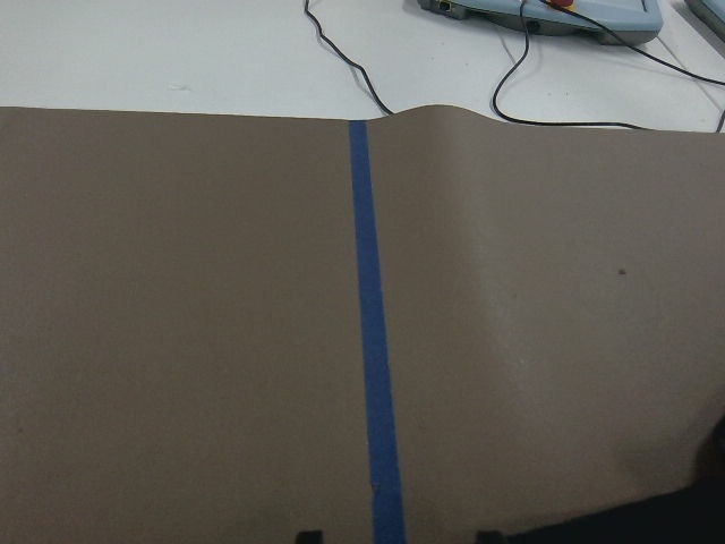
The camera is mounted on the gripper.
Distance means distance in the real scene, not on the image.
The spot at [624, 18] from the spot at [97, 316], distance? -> 0.661 m
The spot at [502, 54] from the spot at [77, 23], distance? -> 0.471 m
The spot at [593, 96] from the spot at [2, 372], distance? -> 0.572 m
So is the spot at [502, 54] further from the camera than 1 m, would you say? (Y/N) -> N
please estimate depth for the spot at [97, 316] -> 0.213 m
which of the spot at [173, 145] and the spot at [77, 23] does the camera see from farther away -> the spot at [77, 23]
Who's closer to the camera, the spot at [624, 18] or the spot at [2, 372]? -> the spot at [2, 372]
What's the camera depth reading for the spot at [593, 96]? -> 0.560 m
